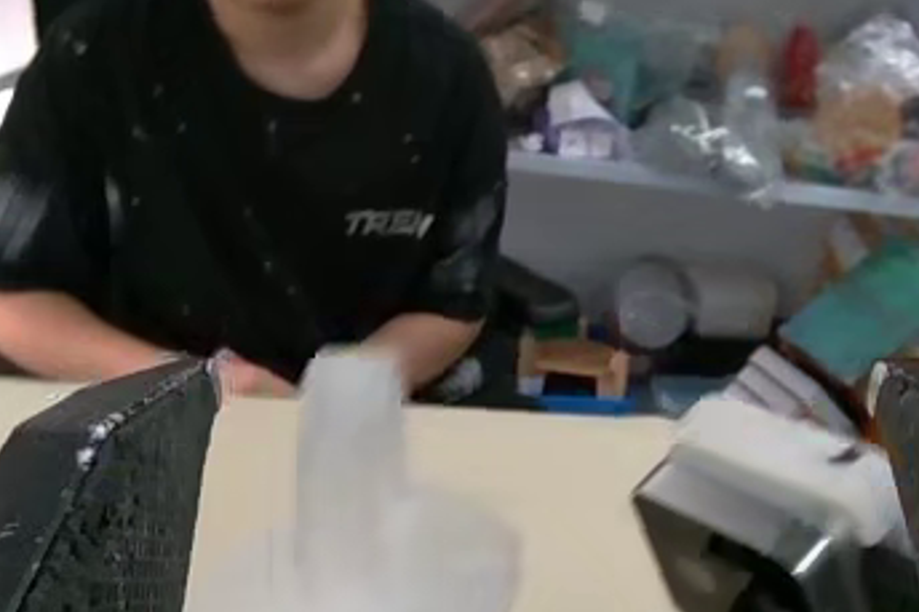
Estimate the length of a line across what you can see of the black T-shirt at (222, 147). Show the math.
True size ≈ 43.4 cm
Endpoints: (17, 96), (501, 217)
Size in pixels = sqrt((501 - 17)^2 + (217 - 96)^2) = 499 px
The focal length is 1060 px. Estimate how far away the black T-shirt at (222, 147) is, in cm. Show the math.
Distance from the camera = focal length * true size / size in pixels = 1060 * 43.4 / 499 = 92.2 cm
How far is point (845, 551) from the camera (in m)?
0.178
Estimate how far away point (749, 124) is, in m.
1.599
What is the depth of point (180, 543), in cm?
9.1
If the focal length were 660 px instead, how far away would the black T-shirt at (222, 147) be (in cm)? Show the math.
Distance from the camera = focal length * true size / size in pixels = 660 * 43.4 / 499 = 57.4 cm
